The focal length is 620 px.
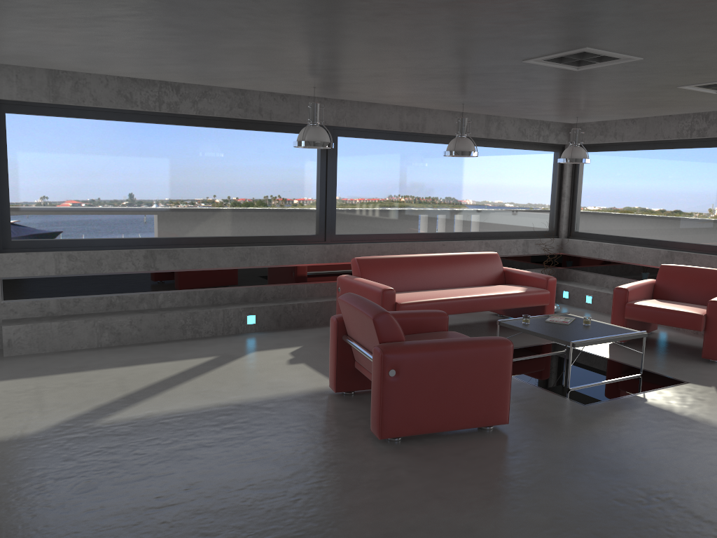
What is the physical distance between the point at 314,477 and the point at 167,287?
3.93 meters

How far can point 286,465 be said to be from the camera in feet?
12.7

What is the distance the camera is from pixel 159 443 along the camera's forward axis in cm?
412

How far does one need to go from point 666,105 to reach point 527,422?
3.85 m

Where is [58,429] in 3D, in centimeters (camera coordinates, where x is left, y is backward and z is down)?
(209, -432, 111)

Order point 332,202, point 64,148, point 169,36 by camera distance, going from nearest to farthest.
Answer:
point 169,36 < point 64,148 < point 332,202

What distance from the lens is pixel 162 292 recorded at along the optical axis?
6981 millimetres

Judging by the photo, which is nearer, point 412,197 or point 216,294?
point 216,294

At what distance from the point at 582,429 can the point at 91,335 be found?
15.6 ft

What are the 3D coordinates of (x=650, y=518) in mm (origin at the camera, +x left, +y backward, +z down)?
(-1576, -3357, 1346)

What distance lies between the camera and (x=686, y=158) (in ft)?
27.5

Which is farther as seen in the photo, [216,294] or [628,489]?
[216,294]

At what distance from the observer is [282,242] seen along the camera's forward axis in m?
7.71

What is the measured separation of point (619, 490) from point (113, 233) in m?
5.51

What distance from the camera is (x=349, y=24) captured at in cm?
352

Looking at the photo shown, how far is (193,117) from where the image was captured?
6.97m

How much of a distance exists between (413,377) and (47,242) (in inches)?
171

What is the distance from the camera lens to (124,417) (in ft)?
15.0

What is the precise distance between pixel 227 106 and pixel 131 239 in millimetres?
1836

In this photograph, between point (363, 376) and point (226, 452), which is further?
point (363, 376)

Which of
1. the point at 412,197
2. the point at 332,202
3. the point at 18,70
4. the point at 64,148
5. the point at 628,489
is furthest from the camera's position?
the point at 412,197

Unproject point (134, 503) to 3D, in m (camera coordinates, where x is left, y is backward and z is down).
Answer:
(1.21, -3.36, 1.27)

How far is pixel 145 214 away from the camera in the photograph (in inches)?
273
